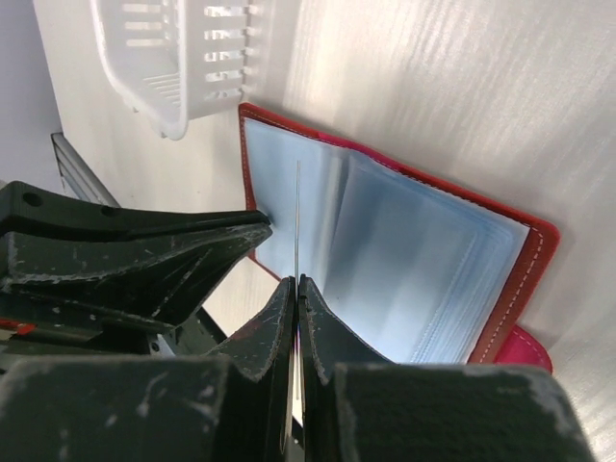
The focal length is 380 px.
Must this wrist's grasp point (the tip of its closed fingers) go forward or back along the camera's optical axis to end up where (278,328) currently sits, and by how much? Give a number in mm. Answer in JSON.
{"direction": "back", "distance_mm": 57}

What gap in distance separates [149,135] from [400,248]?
0.837ft

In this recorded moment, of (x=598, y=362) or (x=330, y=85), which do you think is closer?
(x=598, y=362)

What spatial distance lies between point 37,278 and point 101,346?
0.06 meters

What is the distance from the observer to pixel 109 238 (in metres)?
0.18

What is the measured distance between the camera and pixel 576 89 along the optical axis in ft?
0.33

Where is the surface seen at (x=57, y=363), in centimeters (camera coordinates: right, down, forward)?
(-2.2, 1.2, 3.3)

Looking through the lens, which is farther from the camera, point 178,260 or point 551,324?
point 178,260

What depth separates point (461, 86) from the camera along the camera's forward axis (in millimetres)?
123

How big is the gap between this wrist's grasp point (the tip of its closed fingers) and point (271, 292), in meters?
0.11

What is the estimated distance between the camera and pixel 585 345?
12.1 cm

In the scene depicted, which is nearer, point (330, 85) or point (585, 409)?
point (585, 409)

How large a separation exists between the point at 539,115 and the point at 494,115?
13 millimetres

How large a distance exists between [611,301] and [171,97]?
0.21 m

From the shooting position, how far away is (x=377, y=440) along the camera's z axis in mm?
30

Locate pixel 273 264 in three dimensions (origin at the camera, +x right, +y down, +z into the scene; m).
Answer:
(-0.022, 0.019, 0.239)

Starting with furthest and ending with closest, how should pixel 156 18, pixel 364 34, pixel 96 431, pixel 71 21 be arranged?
pixel 71 21 → pixel 156 18 → pixel 364 34 → pixel 96 431

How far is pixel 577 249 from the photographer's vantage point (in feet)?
0.37

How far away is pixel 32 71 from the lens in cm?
53.9

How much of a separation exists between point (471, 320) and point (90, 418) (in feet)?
0.47

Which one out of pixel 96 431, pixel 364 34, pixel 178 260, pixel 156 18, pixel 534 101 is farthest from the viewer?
pixel 156 18

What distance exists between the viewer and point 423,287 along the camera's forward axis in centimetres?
15.8

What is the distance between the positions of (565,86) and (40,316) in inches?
7.94

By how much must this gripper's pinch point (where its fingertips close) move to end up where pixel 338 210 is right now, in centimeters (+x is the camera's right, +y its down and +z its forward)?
(1.8, -3.2, 3.4)

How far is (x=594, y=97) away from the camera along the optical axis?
9.9cm

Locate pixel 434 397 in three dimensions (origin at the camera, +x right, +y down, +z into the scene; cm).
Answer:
(1.1, 1.4, 3.2)

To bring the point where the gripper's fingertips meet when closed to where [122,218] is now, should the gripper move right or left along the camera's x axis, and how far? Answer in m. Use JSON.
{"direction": "left", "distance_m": 0.088}
